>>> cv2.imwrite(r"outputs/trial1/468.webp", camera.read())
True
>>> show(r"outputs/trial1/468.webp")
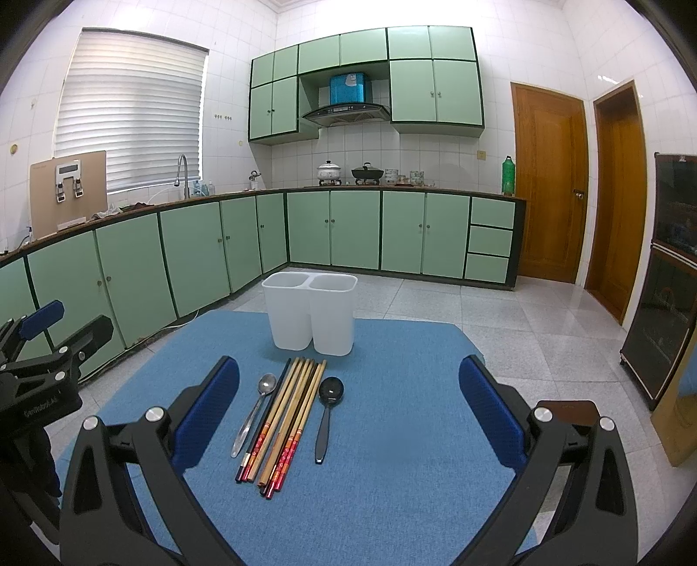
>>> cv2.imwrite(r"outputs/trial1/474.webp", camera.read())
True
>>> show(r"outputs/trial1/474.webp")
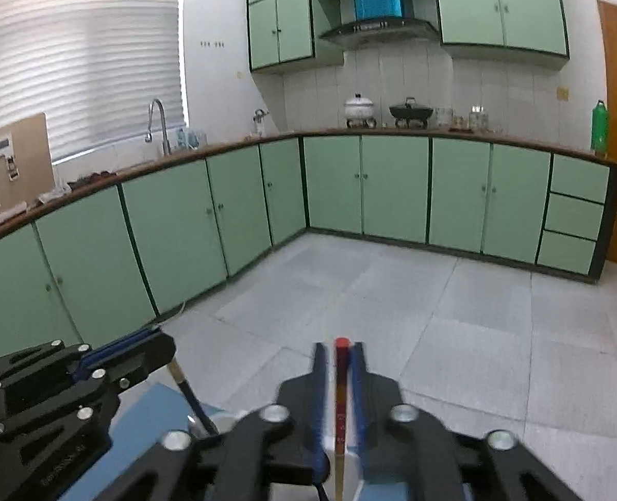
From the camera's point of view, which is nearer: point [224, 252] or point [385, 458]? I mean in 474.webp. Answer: Point [385, 458]
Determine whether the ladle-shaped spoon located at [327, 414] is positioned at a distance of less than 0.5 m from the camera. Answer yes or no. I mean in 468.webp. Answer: Yes
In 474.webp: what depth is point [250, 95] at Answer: 2.37 m
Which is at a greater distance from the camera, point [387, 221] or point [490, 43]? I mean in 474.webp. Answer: Point [387, 221]
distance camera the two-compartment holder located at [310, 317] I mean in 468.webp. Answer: 0.43 m
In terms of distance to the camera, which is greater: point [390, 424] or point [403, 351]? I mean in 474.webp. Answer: Point [403, 351]
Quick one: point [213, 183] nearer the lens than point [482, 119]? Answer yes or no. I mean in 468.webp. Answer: No
